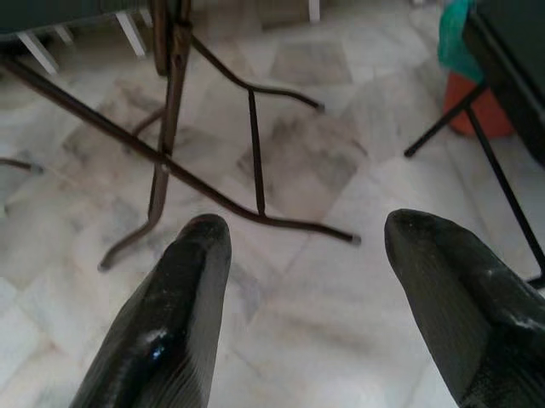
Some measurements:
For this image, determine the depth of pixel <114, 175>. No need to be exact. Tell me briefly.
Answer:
Estimated at 41 inches.
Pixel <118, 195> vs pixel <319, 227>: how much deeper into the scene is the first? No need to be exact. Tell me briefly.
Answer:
Roughly 10 inches.
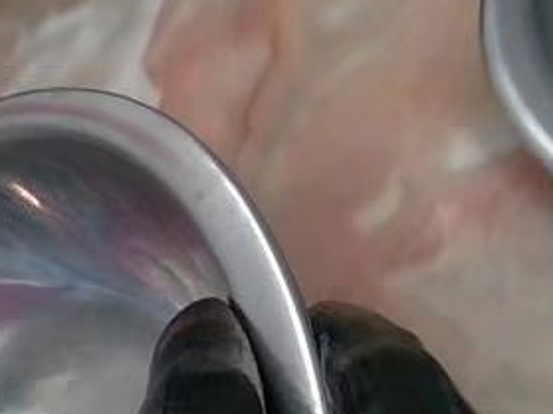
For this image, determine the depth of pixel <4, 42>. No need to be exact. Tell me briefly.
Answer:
Estimated at 12 inches.
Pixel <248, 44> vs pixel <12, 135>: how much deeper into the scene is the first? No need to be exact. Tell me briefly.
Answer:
Roughly 3 inches.
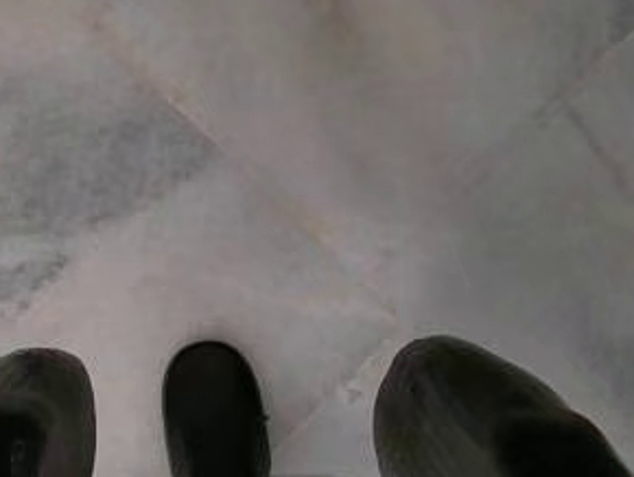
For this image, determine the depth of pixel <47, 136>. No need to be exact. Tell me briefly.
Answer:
Estimated at 25 inches.
